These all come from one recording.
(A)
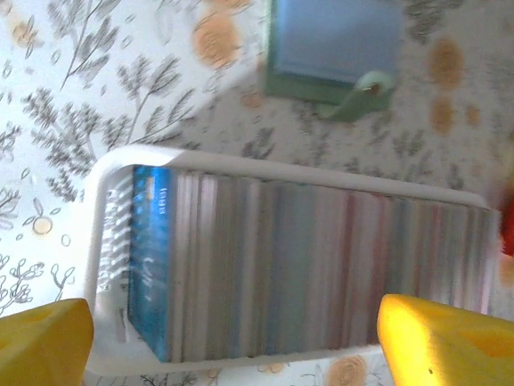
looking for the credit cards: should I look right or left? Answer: left
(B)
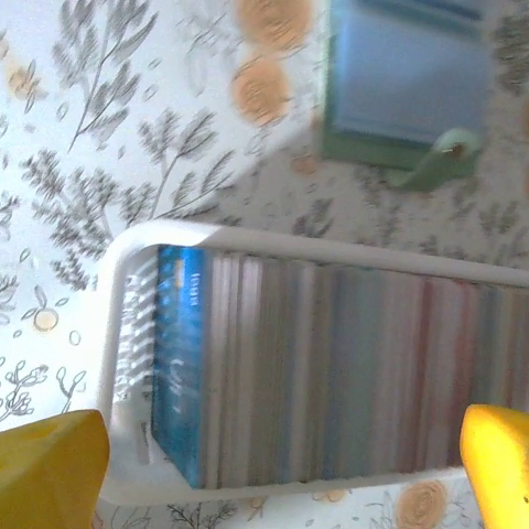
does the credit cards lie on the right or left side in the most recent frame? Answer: left
